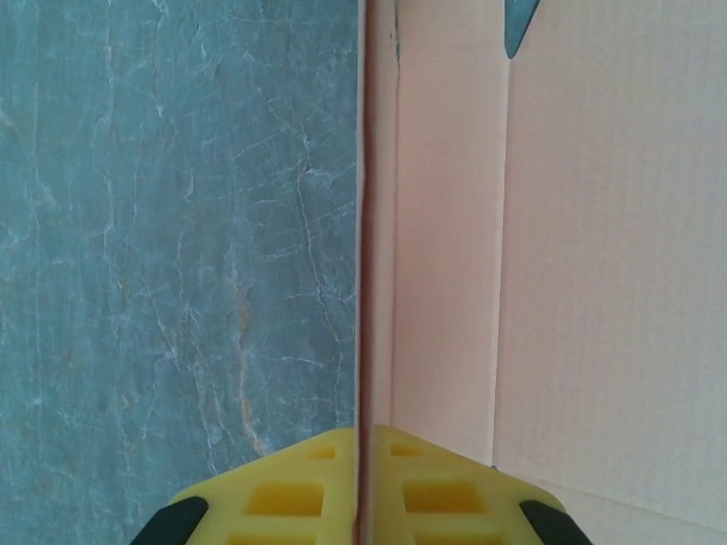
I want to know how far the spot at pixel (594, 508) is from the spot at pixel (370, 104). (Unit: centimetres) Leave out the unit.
16.0
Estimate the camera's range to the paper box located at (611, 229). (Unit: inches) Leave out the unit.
5.5
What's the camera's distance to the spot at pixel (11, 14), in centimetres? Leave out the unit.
28.3
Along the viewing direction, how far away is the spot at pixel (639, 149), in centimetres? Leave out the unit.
13.7
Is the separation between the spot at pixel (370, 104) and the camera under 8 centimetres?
No
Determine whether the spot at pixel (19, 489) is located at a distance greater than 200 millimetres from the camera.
Yes
